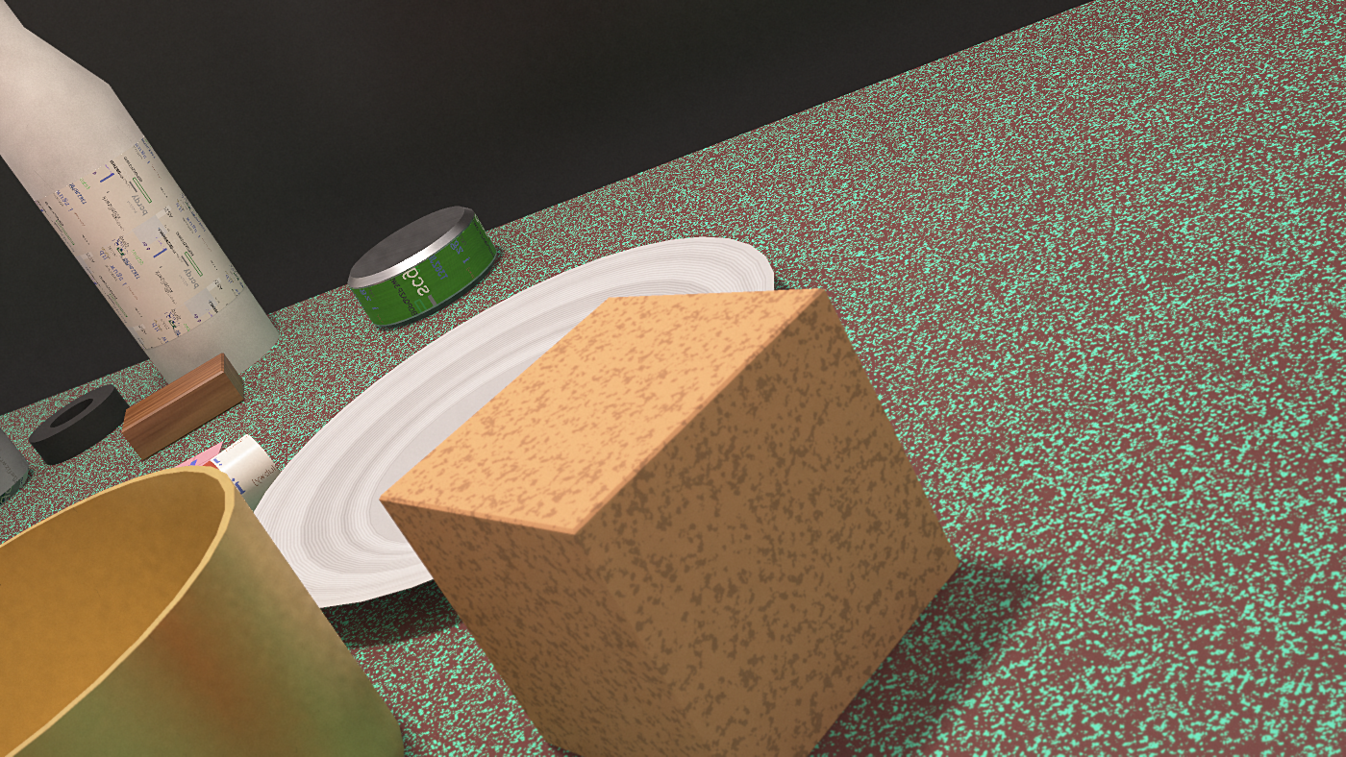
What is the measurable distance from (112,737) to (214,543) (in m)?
0.059

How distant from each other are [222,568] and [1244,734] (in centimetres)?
25.1

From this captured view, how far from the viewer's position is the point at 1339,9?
0.572m

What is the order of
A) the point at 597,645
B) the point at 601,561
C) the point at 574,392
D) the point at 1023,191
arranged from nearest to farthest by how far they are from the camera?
the point at 601,561 < the point at 597,645 < the point at 574,392 < the point at 1023,191

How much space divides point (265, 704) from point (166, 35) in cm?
76.0

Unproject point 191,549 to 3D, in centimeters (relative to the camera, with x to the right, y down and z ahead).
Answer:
(-15.9, 5.7, 46.8)

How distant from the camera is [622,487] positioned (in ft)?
1.007

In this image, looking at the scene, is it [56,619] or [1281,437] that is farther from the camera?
[56,619]

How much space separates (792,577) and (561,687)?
6.9cm

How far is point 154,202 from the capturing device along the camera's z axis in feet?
2.820

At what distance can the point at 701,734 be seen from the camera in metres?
0.323

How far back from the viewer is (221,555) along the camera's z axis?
1.230 ft

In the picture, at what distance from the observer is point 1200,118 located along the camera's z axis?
54.7 centimetres

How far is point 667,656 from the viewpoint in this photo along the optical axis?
316 mm

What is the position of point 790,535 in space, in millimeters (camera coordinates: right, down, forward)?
(28, 38, 340)

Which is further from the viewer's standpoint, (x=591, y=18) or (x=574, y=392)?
(x=591, y=18)

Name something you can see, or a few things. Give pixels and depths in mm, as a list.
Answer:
- block [183,406]: 829 mm

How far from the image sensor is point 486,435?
36.6 centimetres
